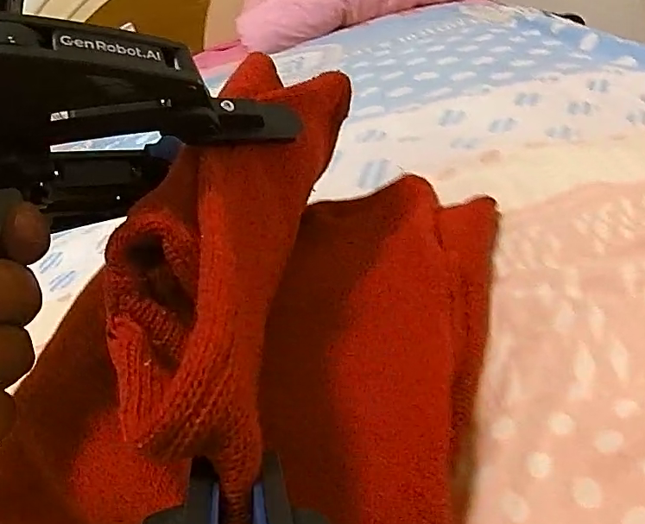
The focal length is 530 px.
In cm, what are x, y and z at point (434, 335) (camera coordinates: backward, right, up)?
(-18.2, 4.0, -2.5)

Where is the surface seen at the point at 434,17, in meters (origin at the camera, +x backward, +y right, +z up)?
(-0.941, 0.231, 0.473)

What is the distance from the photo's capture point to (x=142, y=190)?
0.20 meters

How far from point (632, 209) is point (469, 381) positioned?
5.50 inches

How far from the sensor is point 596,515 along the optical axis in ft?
0.39

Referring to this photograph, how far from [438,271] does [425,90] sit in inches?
14.11

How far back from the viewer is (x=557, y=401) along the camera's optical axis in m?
0.16

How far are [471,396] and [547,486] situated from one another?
1.79 inches

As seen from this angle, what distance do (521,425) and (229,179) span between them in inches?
4.62

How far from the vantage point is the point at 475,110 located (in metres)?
0.42

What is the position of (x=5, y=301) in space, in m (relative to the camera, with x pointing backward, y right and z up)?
(-0.117, -0.079, -0.008)

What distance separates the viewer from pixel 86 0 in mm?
1556

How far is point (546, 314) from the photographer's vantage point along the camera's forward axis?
198 millimetres

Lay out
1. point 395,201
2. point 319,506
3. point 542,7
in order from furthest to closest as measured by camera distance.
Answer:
point 542,7, point 395,201, point 319,506

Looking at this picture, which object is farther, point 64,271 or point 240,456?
point 64,271

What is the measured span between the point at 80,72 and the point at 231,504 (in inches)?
4.27

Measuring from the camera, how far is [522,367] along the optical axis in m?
0.18

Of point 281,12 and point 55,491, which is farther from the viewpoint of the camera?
point 281,12

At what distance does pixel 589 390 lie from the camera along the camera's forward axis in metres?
0.16

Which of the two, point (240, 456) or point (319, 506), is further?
point (319, 506)

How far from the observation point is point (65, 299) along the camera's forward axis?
0.38 metres

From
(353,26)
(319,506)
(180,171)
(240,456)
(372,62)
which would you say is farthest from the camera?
(353,26)
